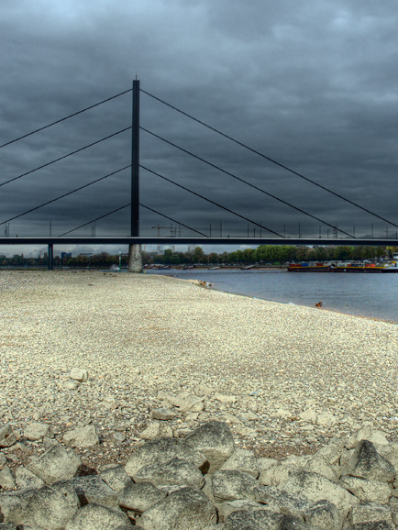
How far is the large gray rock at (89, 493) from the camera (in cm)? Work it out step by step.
Opposite edges: (53, 485), (113, 490)
Real span: about 37.9 cm
Apparent span = sqrt((113 - 53)^2 + (490 - 485)^2) = 60 px
Focal length: about 470 px
Depth = focal length * real span / apparent span = 470 * 37.9 / 60 = 296.9 cm
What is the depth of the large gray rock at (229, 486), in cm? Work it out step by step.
Opposite edges: (204, 485), (256, 485)
Real span: about 33.9 cm
Apparent span = 256 - 204 = 52 px
Depth = focal length * real span / apparent span = 470 * 33.9 / 52 = 306.4 cm
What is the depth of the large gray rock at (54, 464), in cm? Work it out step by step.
Opposite edges: (39, 477), (76, 454)
Real span: about 30.0 cm
Apparent span = sqrt((76 - 39)^2 + (477 - 454)^2) = 44 px
Depth = focal length * real span / apparent span = 470 * 30.0 / 44 = 320.5 cm
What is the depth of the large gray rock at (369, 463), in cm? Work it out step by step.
Opposite edges: (342, 471), (395, 471)
Real span: about 37.0 cm
Apparent span = 395 - 342 = 53 px
Depth = focal length * real span / apparent span = 470 * 37.0 / 53 = 328.1 cm
